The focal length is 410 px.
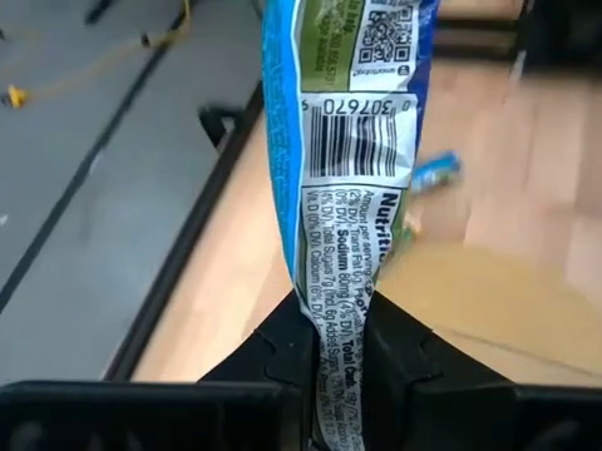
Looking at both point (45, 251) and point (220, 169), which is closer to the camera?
point (220, 169)

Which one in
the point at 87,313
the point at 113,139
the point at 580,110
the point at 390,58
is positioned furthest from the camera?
the point at 113,139

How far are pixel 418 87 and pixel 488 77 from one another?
0.522 meters

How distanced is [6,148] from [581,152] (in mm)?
2515

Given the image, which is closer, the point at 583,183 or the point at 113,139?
the point at 583,183

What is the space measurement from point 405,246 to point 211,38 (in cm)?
212.4

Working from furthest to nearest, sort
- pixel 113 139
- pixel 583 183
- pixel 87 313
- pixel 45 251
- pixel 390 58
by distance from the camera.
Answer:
pixel 113 139, pixel 45 251, pixel 87 313, pixel 583 183, pixel 390 58

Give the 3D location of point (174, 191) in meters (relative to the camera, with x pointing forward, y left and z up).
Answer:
(1.711, 0.542, 0.147)

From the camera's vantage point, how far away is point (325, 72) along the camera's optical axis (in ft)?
0.279

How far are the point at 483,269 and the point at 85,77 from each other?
2.485m

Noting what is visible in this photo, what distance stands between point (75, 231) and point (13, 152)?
2.518 ft

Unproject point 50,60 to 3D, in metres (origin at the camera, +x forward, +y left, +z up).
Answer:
(2.414, 1.552, 1.023)

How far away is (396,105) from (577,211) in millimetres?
429

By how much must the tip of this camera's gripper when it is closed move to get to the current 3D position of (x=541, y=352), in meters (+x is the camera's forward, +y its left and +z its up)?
(0.260, -0.209, -0.092)

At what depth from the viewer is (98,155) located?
191.1 centimetres

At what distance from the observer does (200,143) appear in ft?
5.979

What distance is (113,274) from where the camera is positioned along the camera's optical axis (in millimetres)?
1558

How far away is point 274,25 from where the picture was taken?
0.088 metres

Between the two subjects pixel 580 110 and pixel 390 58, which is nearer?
pixel 390 58

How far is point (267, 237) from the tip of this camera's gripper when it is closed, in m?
0.370

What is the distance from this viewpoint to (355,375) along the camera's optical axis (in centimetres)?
7.6

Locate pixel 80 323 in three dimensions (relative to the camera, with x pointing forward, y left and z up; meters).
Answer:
(1.479, 0.836, -0.374)

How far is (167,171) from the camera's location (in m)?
1.778

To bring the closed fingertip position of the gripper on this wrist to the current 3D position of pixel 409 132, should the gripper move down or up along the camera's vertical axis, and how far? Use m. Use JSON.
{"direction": "up", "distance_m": 0.040}

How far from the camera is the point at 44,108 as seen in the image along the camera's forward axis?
2.190 m

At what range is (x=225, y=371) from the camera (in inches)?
2.38

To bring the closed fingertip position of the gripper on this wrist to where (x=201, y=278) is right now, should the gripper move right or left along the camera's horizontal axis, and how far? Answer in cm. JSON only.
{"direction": "left", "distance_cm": 11.9}
